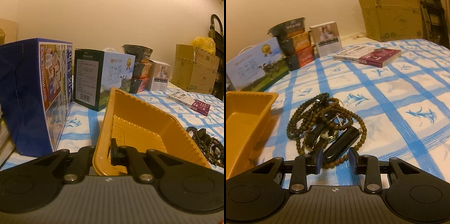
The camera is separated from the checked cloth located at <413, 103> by 244 millimetres.
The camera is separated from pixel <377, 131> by 212 millimetres.
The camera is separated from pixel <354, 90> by 327 millimetres.
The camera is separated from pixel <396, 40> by 704 millimetres.
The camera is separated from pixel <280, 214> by 34 millimetres.
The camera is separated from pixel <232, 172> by 135 millimetres.
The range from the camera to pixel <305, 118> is 267 millimetres.
